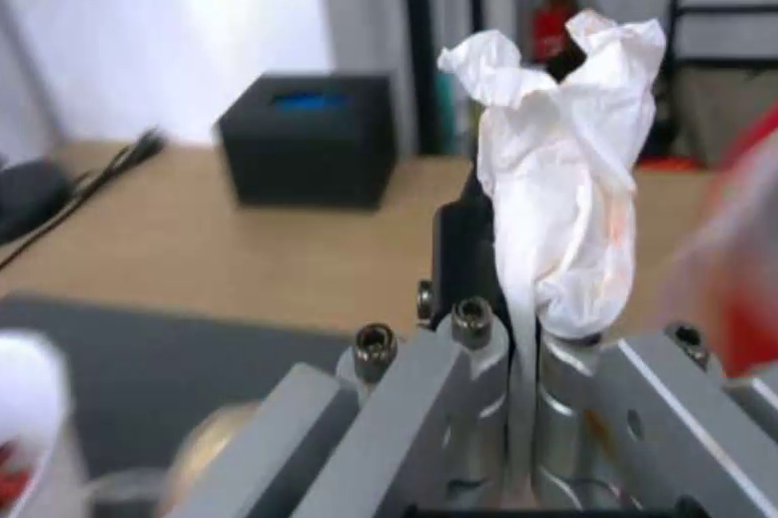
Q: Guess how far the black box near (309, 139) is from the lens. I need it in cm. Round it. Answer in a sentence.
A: The camera is separated from the black box near (309, 139) by 59 cm.
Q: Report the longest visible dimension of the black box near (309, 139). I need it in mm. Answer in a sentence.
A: The span of the black box near (309, 139) along its longest direction is 223 mm.
